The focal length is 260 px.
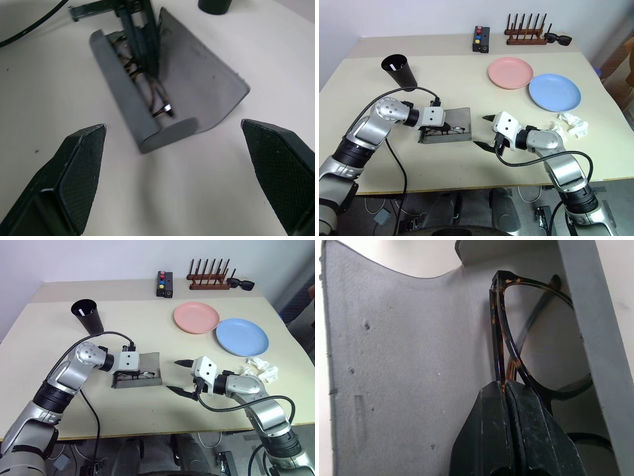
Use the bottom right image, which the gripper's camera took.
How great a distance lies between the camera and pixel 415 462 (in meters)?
0.086

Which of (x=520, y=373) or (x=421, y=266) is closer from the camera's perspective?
(x=520, y=373)

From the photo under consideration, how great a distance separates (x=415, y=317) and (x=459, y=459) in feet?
0.238

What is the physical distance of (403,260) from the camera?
0.480 feet

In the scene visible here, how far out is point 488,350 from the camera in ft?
0.379

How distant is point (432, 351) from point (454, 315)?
0.023 meters

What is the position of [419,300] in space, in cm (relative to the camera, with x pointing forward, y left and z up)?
(12.4, 2.7, 2.8)

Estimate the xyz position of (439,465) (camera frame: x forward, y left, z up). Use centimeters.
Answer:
(9.1, 1.3, -3.9)

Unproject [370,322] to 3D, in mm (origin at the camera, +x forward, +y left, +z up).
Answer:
(93, 39, 13)

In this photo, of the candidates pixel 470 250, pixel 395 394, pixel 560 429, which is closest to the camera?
pixel 560 429

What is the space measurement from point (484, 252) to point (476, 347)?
0.046m

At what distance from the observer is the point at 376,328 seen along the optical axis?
9.5 cm

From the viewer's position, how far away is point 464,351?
0.379ft

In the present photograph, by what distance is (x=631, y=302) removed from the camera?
11.4cm

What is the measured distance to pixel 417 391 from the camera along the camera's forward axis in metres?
0.098

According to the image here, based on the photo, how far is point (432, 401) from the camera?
100 millimetres

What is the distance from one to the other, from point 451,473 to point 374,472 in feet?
0.106

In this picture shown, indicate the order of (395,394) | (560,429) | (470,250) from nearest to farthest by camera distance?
(560,429) < (395,394) < (470,250)

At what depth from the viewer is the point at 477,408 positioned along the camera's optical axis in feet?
0.242

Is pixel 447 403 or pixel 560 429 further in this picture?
pixel 447 403

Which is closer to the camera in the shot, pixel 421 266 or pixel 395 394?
pixel 395 394

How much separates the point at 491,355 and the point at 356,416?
0.061 m

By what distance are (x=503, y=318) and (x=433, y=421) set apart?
0.049m
